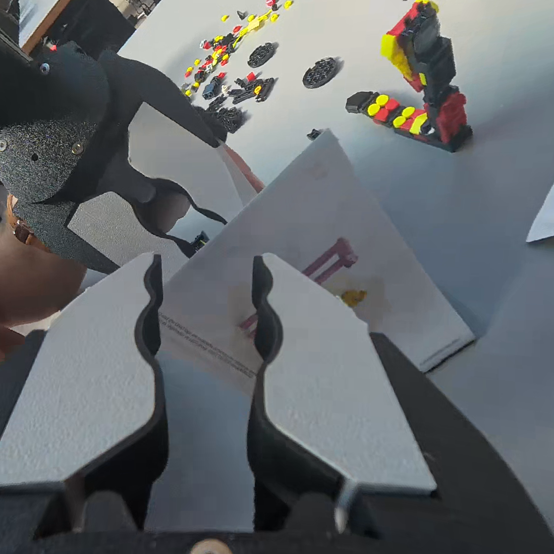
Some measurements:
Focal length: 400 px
### What is the distance between the camera and the spot at (528, 216)?
23.1 cm

### Is the gap between the camera and the spot at (539, 428) smaller than 8 cm?
no

### what depth is the spot at (372, 50) at
36.2 cm

